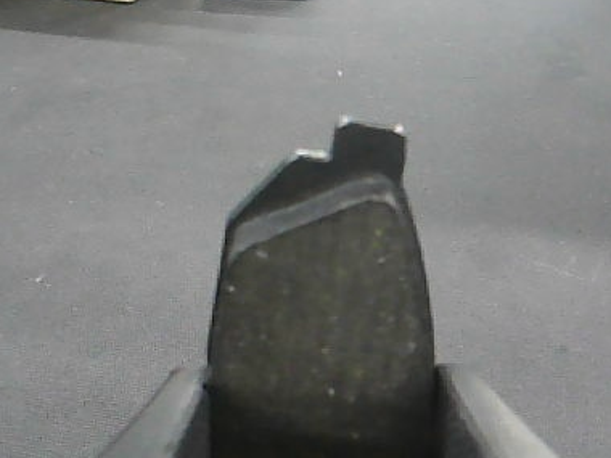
Operator: distance camera point 455,166
1) 69.9cm 2) 32.0cm
Robot: 1
Operator: Compute the norm of the vector from point 0,277 to point 446,450.
1) 91.8cm 2) 163.8cm 3) 51.4cm
Robot: 3
Operator: How far does the camera sit from point 446,450?
1) 11.5cm 2) 5.8cm
Robot: 1
Operator: camera to point 296,65 distance pls
1) 86.9cm 2) 141.3cm
Robot: 1
